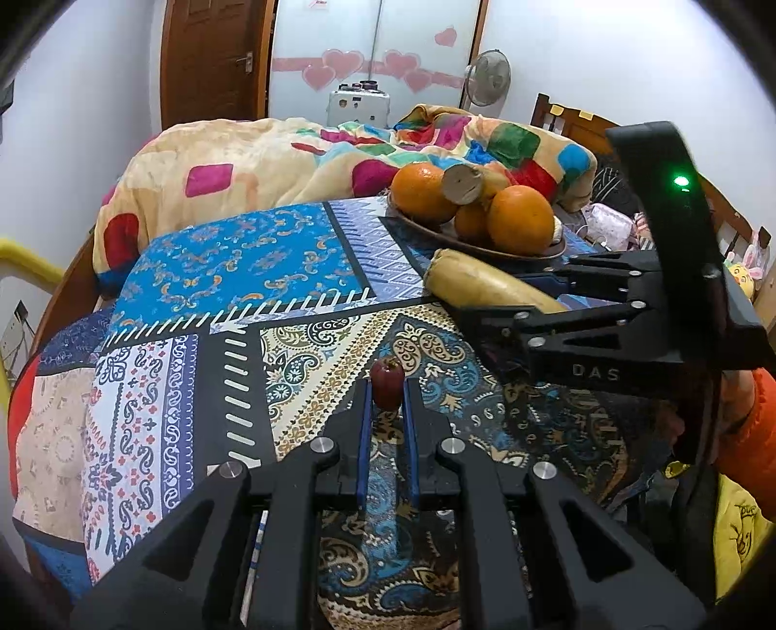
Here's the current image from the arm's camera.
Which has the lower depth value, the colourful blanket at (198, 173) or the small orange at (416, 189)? the small orange
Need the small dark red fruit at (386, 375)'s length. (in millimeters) 24 mm
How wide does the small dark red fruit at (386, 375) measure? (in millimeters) 13 mm
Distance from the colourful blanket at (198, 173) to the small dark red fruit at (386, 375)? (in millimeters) 542 mm
